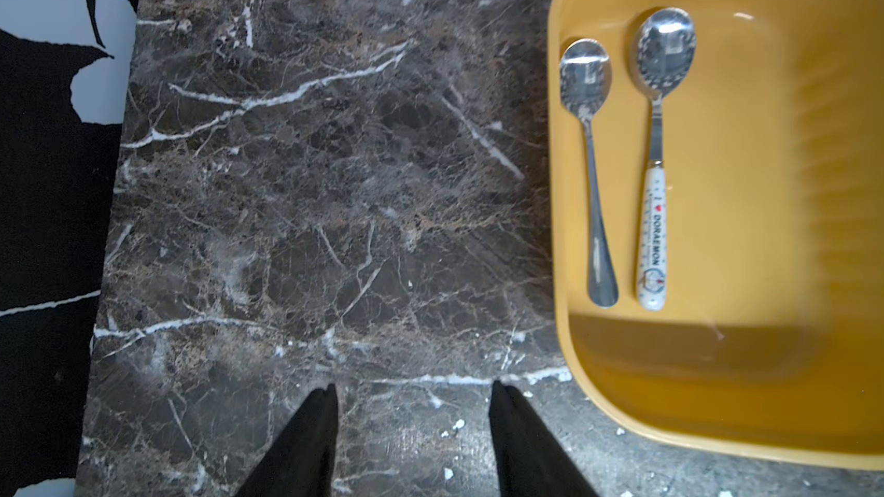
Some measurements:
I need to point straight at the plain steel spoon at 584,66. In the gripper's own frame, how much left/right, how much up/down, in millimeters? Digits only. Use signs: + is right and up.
[114, 60]

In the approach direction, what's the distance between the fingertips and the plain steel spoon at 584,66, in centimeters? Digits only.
17.7

